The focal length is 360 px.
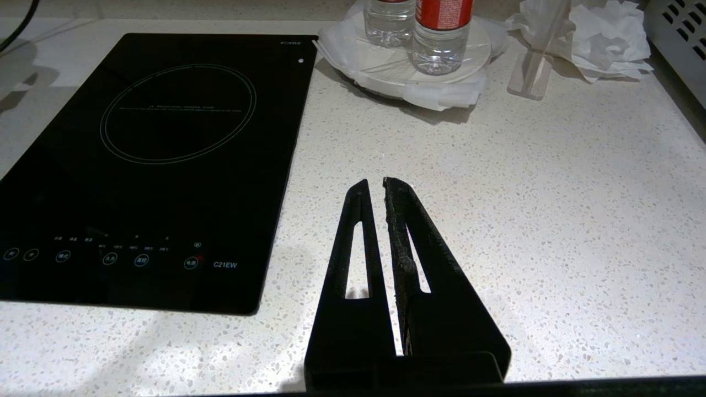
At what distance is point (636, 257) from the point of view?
0.321 meters

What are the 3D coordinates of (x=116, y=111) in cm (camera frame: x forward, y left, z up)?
(44.5, 29.9, 11.2)

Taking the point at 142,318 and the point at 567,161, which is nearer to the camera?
the point at 142,318

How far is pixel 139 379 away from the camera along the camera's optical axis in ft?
0.885

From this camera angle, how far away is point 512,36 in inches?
20.89

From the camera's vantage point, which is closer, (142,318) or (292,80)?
(142,318)

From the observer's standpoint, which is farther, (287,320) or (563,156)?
(563,156)

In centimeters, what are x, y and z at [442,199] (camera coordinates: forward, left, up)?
(36.2, -8.9, 0.1)

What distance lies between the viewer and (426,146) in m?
0.407

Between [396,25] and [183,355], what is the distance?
42.9cm

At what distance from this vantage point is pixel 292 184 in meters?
0.377

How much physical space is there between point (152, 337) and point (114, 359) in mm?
30

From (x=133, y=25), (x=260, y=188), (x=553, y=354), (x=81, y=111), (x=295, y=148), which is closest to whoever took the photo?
(x=553, y=354)

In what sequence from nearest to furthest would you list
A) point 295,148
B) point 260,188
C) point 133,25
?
1. point 260,188
2. point 295,148
3. point 133,25

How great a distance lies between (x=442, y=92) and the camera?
1.300 ft

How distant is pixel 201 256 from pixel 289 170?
124 millimetres

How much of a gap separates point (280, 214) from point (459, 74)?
0.273m

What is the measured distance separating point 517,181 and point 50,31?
0.730 meters

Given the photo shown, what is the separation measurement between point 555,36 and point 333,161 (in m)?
0.339

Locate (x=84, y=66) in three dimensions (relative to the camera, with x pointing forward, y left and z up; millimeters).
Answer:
(511, 389, 194)

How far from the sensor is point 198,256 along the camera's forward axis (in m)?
0.324

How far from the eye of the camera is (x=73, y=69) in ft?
1.660

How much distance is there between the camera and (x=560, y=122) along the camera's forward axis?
427 mm
